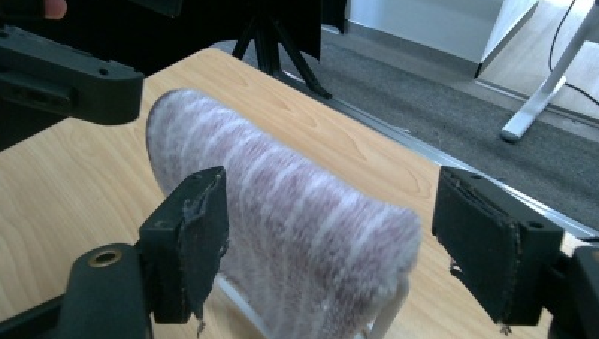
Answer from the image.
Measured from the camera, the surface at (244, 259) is 7 inches away.
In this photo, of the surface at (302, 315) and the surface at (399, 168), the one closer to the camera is the surface at (302, 315).
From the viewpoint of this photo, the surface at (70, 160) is 17 inches away.
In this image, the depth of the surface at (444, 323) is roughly 11 inches.
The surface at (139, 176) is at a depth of 16 inches.
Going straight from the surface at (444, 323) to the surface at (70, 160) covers 18 inches.
